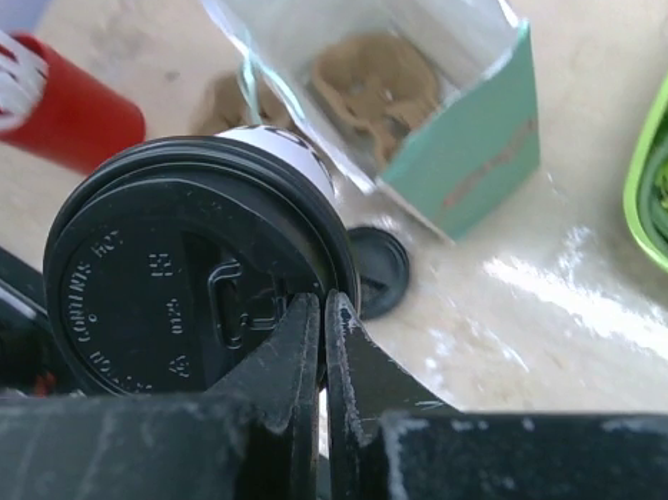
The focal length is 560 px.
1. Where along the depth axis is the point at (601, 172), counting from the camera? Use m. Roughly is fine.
Somewhere near 0.50 m.
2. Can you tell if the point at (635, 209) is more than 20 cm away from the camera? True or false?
true
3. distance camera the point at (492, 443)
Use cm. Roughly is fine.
The depth is 3 cm.
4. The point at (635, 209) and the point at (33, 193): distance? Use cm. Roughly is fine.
Best guess: 66 cm.
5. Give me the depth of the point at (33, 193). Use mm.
Estimated at 694 mm.
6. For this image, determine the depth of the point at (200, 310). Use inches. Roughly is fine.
The depth is 6 in.
